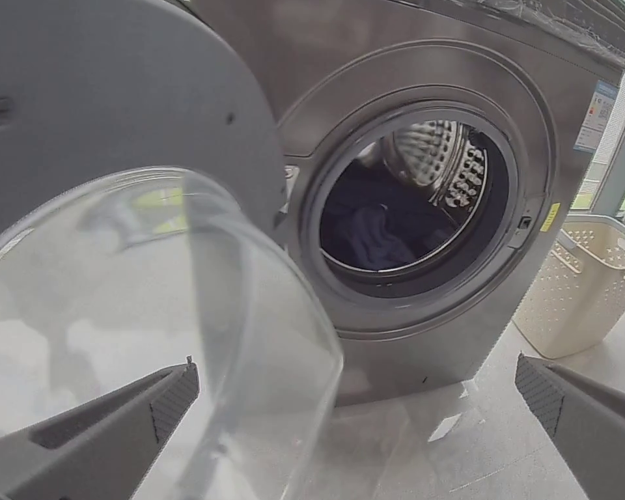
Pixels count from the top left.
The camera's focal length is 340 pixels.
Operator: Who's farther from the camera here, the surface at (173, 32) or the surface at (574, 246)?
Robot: surface at (574, 246)
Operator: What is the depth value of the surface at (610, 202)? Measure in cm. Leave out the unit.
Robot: 156.0
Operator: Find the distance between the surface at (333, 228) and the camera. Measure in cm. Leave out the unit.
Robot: 57.5
